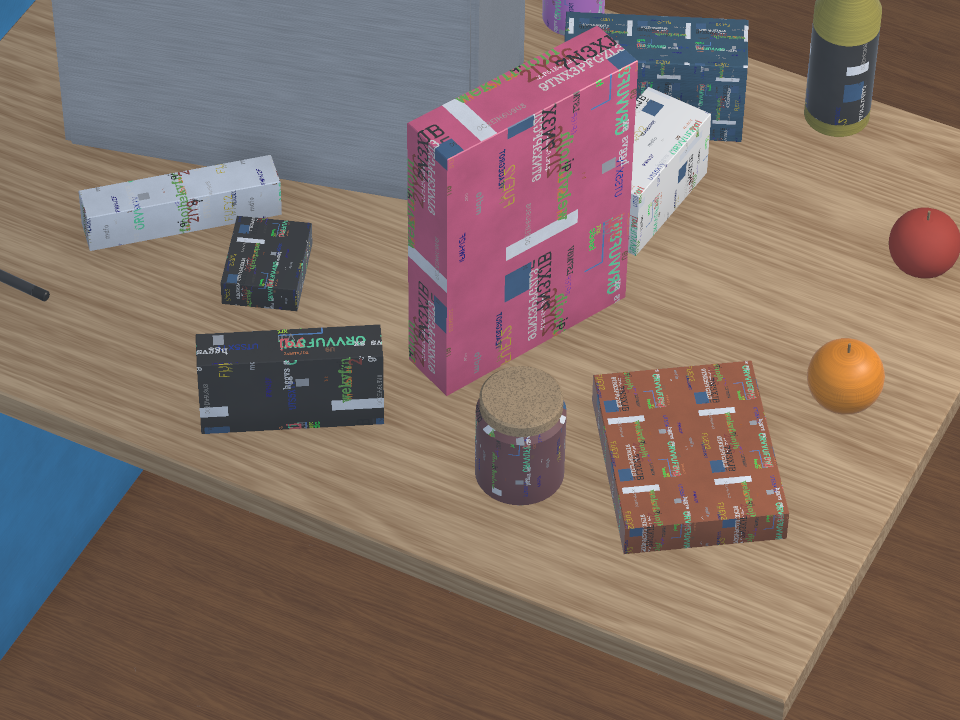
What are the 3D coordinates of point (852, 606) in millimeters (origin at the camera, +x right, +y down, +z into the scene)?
(429, 284, 4309)

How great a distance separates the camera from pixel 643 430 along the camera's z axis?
3.25 metres

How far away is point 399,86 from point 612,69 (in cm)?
27.4

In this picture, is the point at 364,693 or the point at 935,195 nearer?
the point at 935,195

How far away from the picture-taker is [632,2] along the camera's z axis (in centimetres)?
501.2

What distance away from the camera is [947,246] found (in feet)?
11.11

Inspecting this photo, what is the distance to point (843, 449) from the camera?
328.3 cm

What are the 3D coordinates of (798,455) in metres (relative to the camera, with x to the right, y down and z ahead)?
(0.279, 0.084, 3.278)

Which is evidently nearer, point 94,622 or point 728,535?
point 728,535

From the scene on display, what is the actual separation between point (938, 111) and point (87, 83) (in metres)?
1.70

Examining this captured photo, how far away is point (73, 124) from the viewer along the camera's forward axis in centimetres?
351.7

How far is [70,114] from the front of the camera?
350.8 centimetres

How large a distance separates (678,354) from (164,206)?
491mm

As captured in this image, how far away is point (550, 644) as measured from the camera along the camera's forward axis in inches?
168.02

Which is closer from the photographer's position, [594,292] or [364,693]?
[594,292]

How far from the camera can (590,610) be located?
315.8 cm

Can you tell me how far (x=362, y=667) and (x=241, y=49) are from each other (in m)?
1.06
